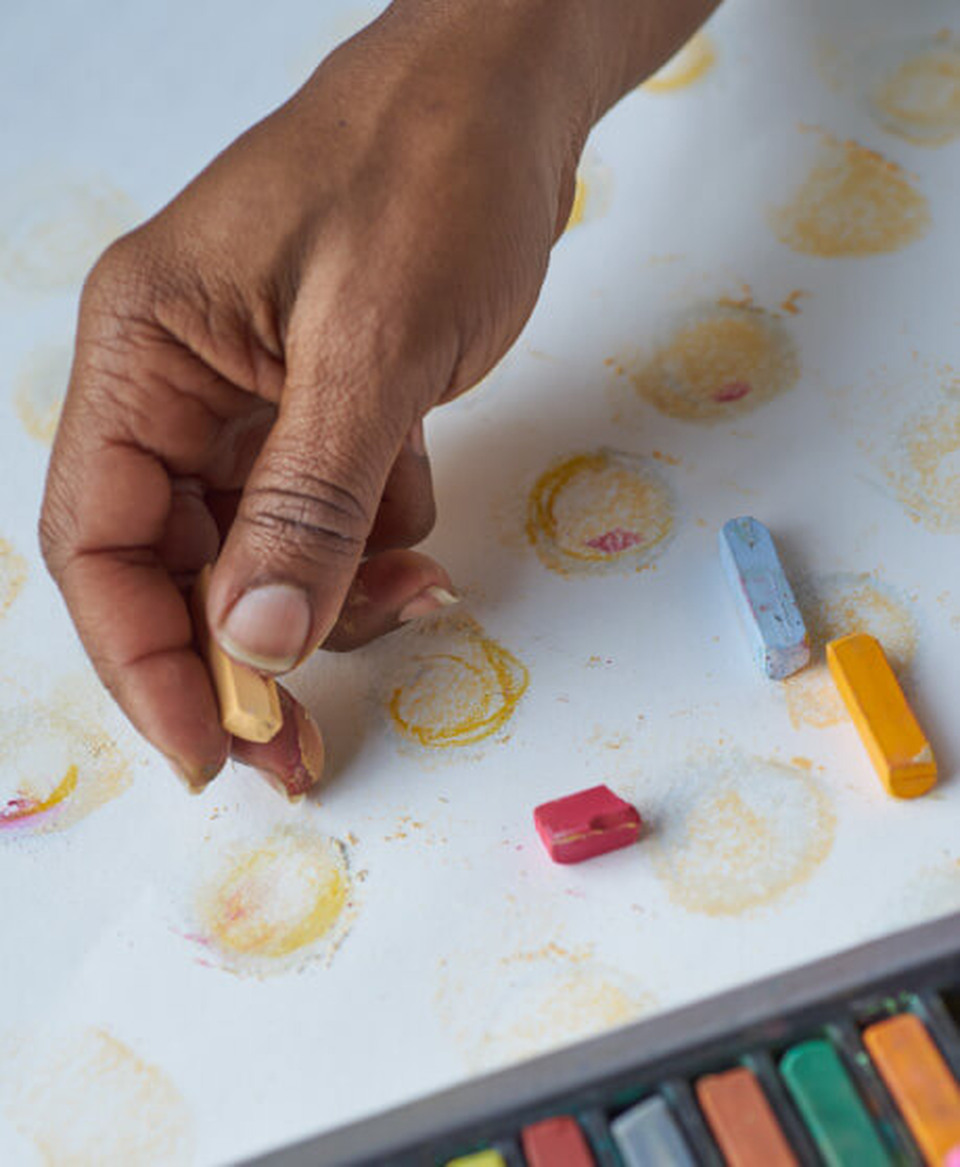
the depth at the light blue chalk pastel located at (764,599)? Roughly is fine. Tell me briefly. Answer: Roughly 38cm.
So how far is the broken pastel piece located at (235,680) from the light blue chalk pastel located at (764,599)? Roughly is fine. Tell me briefly. Answer: My estimate is 9cm.
Roughly how far is the surface at (113,431) from the surface at (787,758) in the actual scene? Roughly is fine. Tell me briefly. Answer: About 13cm.
Compute the depth of the broken pastel piece located at (235,680) in camera coordinates. Roughly is fine. Tell me briefly. Answer: 36cm.
